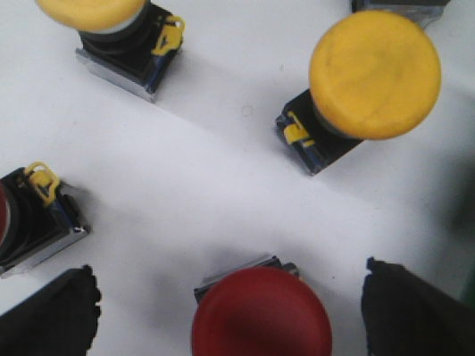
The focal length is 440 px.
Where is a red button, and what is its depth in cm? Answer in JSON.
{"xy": [261, 341], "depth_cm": 11.8}
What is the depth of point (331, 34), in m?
0.129
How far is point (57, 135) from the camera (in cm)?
19.9
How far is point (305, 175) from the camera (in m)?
0.199
